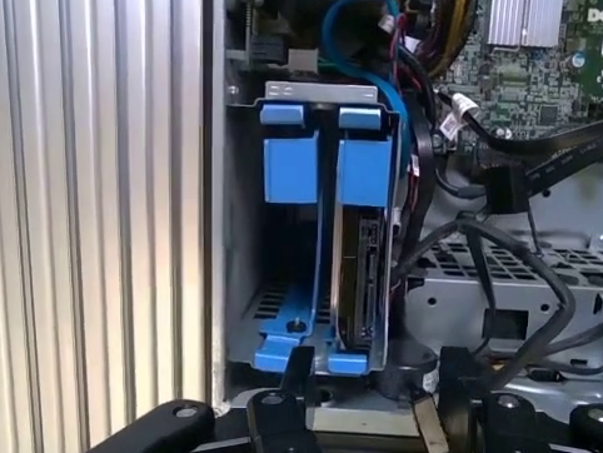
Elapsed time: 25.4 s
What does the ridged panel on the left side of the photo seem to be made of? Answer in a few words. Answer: Corrugated metal
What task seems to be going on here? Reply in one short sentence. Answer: A gripper seems to be working on the drive bay inside an open computer.
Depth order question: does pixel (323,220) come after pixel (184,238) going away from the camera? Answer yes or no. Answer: no
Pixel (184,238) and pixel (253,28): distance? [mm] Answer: 204 mm
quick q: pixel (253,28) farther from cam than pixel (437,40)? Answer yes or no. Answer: no
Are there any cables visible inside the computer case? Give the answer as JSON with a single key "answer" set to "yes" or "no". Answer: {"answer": "yes"}
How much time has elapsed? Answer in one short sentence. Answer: The elapsed time is 25.4 s.
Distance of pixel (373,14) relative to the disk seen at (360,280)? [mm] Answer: 143 mm
